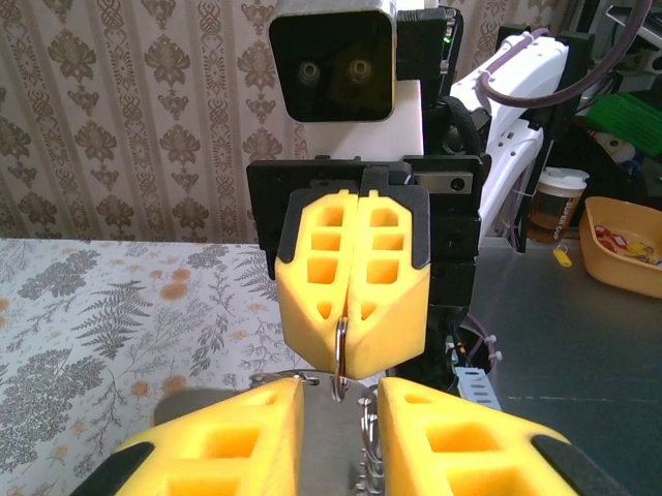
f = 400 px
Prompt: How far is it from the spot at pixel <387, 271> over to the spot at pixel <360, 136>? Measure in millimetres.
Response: 72mm.

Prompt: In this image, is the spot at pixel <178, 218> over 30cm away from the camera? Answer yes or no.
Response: Yes.

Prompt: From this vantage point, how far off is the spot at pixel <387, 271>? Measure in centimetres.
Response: 13.1cm.

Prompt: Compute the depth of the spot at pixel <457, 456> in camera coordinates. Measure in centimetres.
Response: 6.0cm.

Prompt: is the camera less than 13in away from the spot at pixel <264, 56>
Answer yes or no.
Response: No.

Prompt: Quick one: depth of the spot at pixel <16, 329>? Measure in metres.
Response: 0.536m.

